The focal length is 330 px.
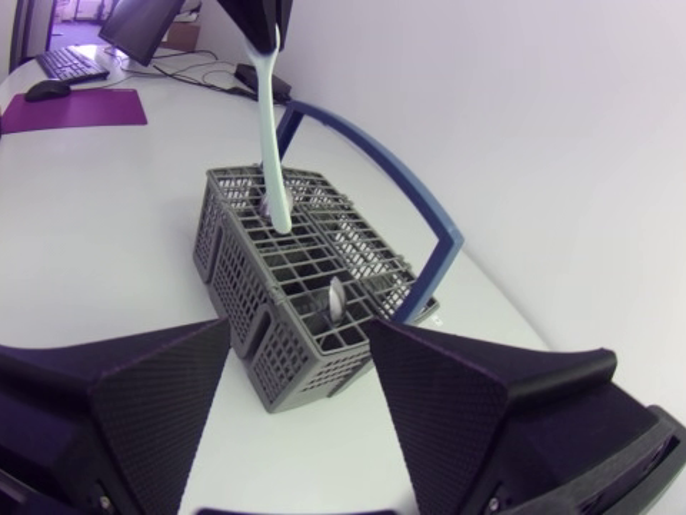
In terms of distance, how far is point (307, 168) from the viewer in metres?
0.67

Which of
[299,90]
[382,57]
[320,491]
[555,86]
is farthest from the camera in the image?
[299,90]

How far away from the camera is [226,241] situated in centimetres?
28.0

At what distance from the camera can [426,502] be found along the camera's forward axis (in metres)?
0.07

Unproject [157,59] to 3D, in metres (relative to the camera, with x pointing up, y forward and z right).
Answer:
(0.765, 0.928, -0.693)

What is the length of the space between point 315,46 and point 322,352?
3.445ft

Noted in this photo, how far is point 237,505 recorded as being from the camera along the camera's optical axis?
19.1 centimetres

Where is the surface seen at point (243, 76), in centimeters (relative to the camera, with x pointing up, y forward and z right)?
(64.7, 99.2, -34.1)

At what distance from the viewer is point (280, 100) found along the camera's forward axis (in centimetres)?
96.2

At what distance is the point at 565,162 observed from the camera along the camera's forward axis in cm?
51.6

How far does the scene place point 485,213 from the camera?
66.6 cm

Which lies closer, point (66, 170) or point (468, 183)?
point (66, 170)

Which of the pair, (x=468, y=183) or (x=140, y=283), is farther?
(x=468, y=183)

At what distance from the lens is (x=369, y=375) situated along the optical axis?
350 mm

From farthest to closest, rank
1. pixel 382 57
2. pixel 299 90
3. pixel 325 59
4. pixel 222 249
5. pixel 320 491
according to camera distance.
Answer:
pixel 299 90 > pixel 325 59 > pixel 382 57 > pixel 222 249 > pixel 320 491

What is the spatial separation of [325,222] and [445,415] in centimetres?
25.5

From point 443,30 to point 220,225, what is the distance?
0.72 meters

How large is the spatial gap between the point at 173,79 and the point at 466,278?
0.99 meters

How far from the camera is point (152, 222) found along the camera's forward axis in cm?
36.6

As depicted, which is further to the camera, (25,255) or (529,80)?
(529,80)

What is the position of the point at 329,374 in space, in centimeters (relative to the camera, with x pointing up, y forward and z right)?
(-8.8, 23.5, -0.9)

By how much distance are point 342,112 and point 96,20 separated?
17.920 feet

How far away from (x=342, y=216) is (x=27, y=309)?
1.123 ft
